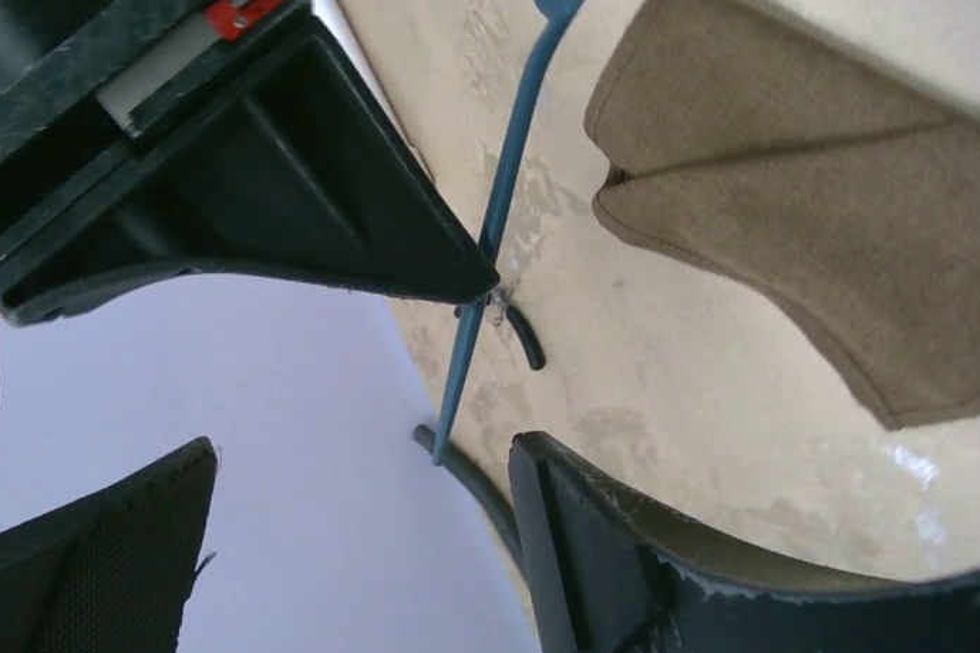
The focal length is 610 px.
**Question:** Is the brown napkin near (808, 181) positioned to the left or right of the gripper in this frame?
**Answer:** Right.

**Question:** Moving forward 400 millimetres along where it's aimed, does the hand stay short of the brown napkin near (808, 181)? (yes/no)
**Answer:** No.

